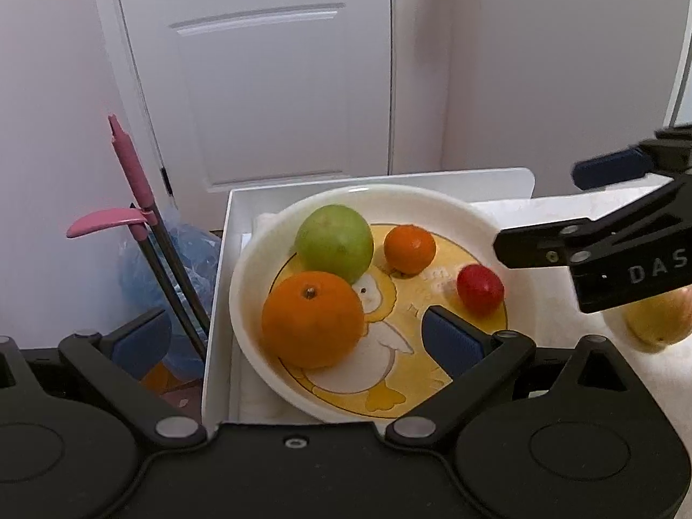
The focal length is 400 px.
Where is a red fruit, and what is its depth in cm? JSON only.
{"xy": [480, 290], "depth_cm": 23.3}
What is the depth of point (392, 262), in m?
0.271
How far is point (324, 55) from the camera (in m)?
1.085
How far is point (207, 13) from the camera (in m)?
0.990
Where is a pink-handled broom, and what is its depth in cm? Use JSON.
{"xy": [129, 170], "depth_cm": 40.2}
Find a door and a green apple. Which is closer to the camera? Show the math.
Door: pixel (275, 62), depth ≈ 109.4 cm
Green apple: pixel (334, 244), depth ≈ 25.1 cm
Comparison: 25.1 < 109.4
Closer: green apple
